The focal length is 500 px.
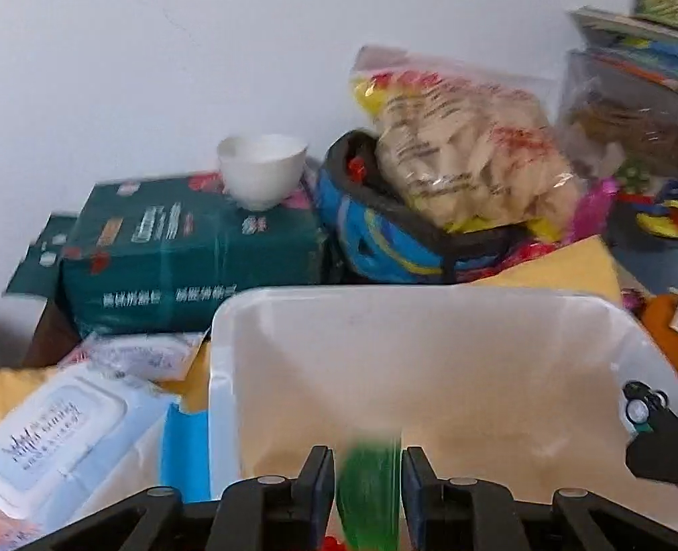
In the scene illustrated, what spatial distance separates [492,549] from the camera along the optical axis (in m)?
0.07

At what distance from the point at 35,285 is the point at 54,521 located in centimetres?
30.4

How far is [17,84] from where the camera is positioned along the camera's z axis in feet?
1.58

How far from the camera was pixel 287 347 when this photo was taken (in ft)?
0.91

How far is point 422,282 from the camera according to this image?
0.50m

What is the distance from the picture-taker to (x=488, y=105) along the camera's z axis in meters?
0.51

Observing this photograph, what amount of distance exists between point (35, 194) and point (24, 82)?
147mm

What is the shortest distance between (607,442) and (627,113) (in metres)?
0.39

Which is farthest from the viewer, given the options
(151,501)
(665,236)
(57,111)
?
(57,111)

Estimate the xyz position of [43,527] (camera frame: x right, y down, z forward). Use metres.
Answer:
(-0.142, 0.112, 0.183)

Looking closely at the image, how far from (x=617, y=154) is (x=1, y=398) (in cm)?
65.4

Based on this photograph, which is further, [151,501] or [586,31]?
[586,31]

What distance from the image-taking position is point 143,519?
78mm

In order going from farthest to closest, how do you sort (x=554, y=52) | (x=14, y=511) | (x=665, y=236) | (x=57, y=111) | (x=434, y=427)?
(x=554, y=52)
(x=57, y=111)
(x=665, y=236)
(x=434, y=427)
(x=14, y=511)

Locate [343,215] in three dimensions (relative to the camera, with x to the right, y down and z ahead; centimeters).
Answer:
(0.4, -5.9, 48.8)

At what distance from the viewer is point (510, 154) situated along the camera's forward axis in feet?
1.54

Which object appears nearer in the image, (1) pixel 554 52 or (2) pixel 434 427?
(2) pixel 434 427

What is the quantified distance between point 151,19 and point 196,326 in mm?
352

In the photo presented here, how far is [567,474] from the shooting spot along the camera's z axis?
32.0 cm

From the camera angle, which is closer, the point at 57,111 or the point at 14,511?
the point at 14,511

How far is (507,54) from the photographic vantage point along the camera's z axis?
1.902 feet

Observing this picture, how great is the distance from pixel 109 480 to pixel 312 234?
297mm

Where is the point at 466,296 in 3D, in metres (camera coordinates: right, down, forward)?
(0.074, 0.012, 0.286)
